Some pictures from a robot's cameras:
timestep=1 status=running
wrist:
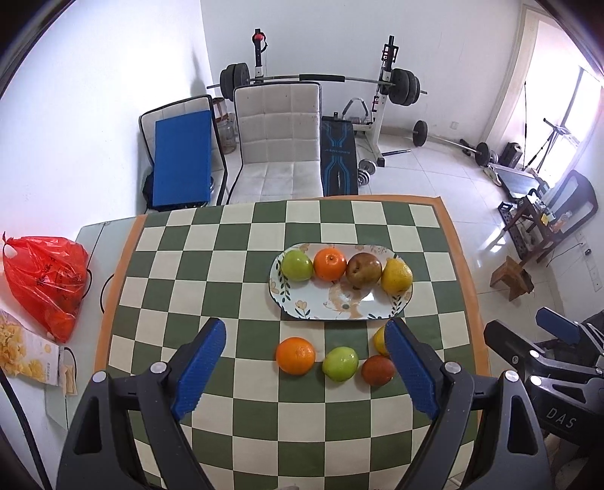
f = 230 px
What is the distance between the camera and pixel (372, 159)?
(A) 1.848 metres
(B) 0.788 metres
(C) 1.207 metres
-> (A) 1.848 metres
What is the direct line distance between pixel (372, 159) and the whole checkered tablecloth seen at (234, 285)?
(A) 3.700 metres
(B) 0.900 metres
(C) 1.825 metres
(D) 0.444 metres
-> (C) 1.825 metres
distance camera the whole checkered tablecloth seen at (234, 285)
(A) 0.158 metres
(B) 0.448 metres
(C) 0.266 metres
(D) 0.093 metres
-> (B) 0.448 metres
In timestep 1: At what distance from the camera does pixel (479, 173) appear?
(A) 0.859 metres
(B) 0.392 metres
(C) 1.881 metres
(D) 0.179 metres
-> (C) 1.881 metres
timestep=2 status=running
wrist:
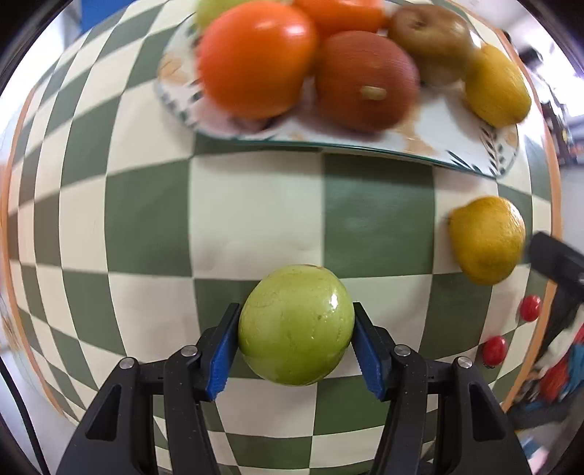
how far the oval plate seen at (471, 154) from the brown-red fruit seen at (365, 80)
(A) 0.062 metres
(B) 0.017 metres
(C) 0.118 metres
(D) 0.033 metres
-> (C) 0.118 metres
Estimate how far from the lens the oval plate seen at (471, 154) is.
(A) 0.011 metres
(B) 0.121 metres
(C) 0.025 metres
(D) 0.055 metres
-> (B) 0.121 metres
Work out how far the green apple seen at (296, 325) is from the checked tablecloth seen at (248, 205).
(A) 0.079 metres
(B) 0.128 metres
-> (A) 0.079 metres
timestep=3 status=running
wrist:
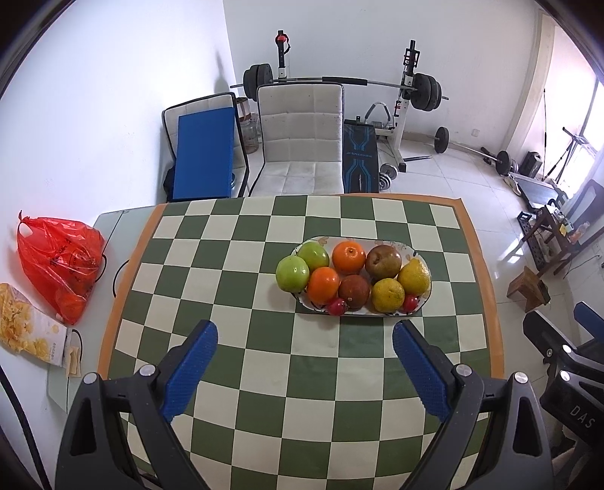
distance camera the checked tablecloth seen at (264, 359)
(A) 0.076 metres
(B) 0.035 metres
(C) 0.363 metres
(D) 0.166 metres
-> (C) 0.363 metres
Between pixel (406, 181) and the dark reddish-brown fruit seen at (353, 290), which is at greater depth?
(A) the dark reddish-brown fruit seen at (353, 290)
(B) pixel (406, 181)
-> (B) pixel (406, 181)
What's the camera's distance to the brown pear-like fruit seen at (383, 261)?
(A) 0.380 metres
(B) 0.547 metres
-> (A) 0.380 metres
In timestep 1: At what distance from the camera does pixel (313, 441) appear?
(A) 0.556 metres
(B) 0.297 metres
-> (B) 0.297 metres
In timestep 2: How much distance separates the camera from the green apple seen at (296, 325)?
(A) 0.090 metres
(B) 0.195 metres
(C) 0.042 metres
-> (A) 0.090 metres
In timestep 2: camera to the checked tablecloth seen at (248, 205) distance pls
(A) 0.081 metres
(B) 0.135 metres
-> (B) 0.135 metres
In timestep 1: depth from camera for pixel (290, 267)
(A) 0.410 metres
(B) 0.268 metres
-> (A) 0.410 metres
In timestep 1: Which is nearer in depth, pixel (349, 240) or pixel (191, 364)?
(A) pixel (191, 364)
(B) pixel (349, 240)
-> (A) pixel (191, 364)
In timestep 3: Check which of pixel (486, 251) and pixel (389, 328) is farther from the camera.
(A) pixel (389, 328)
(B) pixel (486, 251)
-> (B) pixel (486, 251)
